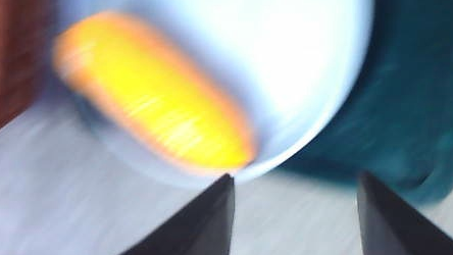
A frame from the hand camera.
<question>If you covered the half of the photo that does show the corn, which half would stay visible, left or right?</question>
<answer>right</answer>
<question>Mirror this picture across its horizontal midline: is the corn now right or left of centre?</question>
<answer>left</answer>
